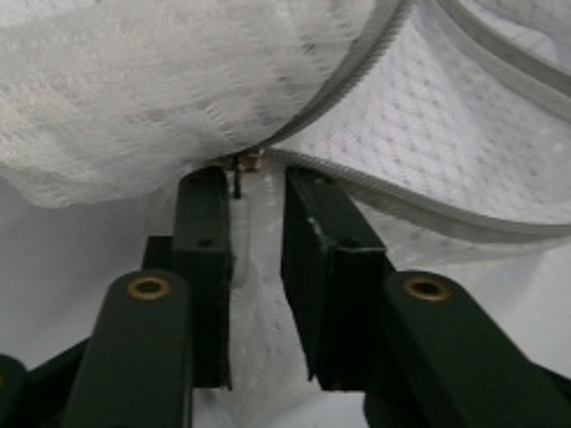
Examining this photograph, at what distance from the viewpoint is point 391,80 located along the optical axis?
6.65 inches

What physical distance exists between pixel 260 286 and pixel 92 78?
0.05 m

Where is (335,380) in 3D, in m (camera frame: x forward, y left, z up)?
(0.082, -0.008, -0.026)

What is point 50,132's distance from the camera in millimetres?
93

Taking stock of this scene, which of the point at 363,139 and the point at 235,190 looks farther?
the point at 363,139

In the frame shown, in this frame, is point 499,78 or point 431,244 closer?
point 431,244

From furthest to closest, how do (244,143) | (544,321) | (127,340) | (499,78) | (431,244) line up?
(499,78), (544,321), (431,244), (244,143), (127,340)

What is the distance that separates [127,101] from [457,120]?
0.387ft

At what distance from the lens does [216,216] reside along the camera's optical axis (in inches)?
3.32

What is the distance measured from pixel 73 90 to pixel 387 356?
7.4 cm

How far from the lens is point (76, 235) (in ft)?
0.34

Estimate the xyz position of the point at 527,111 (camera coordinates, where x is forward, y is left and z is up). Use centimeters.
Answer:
(19.4, -8.4, 3.7)

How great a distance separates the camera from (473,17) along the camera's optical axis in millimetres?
195

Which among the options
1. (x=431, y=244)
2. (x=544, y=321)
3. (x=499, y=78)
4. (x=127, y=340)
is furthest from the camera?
(x=499, y=78)

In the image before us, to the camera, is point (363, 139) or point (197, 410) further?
point (363, 139)

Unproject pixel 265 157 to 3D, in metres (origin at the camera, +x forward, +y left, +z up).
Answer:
(0.112, 0.005, 0.012)

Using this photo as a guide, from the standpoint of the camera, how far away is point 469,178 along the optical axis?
16.9cm

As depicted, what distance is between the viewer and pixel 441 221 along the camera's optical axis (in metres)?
0.14

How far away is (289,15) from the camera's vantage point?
0.10m

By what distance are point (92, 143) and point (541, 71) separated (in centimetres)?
16.6

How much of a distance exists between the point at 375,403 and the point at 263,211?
4.8 cm

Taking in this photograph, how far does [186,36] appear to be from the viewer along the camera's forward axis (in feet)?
0.31
